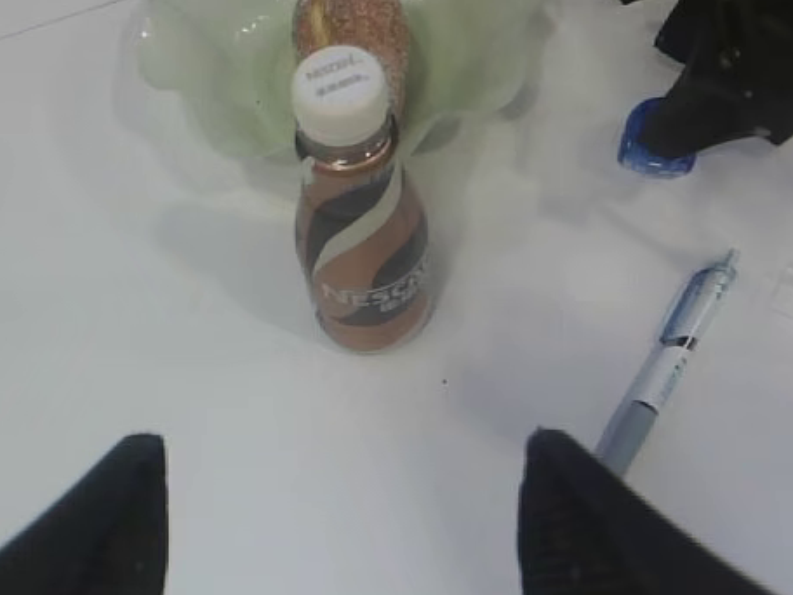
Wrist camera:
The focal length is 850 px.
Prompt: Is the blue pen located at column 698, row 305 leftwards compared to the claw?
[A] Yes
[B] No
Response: B

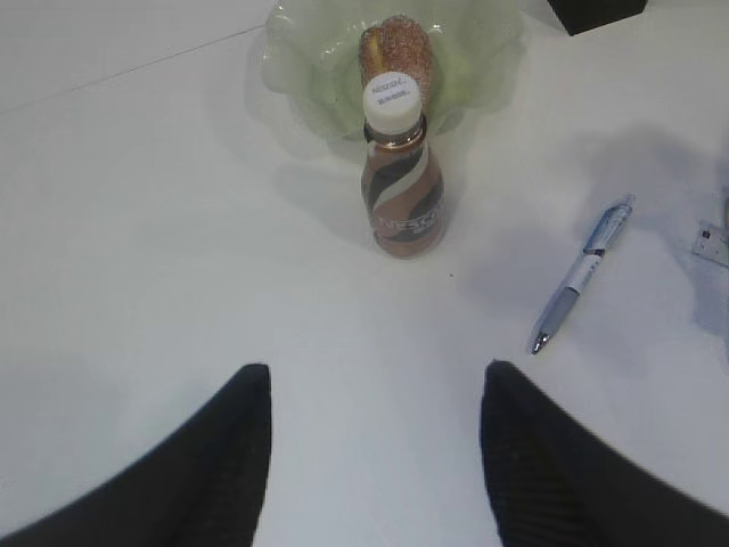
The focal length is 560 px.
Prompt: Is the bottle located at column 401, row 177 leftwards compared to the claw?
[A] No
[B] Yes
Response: A

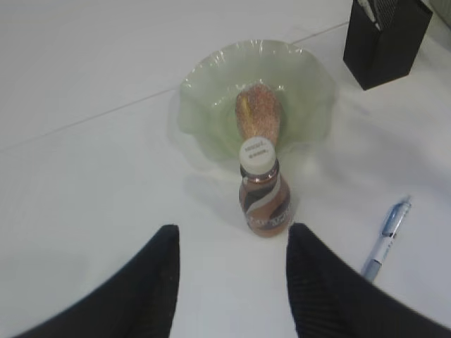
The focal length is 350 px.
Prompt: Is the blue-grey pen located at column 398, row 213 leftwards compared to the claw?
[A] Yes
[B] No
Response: B

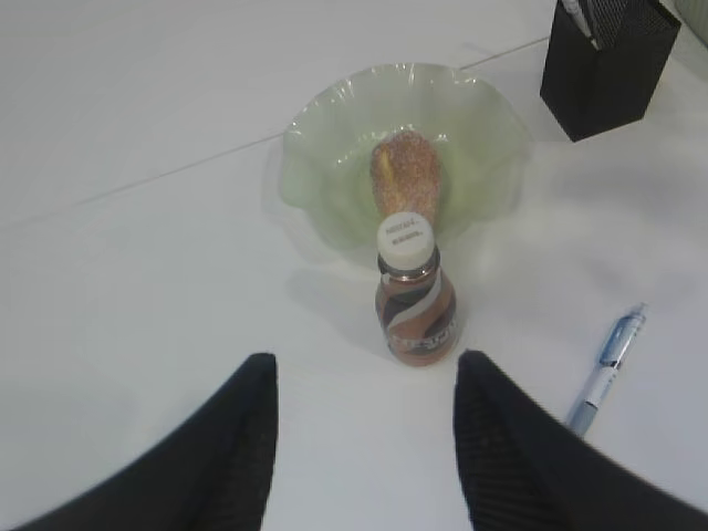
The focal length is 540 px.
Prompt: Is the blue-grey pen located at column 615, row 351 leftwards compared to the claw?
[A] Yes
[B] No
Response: B

